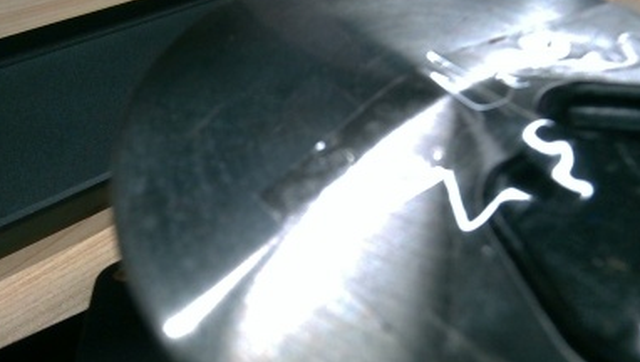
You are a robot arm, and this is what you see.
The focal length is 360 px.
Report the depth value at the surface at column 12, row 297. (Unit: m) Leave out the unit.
0.126

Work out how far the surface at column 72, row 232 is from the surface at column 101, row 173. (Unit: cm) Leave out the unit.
2.6

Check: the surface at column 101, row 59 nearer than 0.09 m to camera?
no

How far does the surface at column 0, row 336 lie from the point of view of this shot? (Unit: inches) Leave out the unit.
4.7

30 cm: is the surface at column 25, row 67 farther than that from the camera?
no

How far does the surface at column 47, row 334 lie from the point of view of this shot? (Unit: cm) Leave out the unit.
11.9

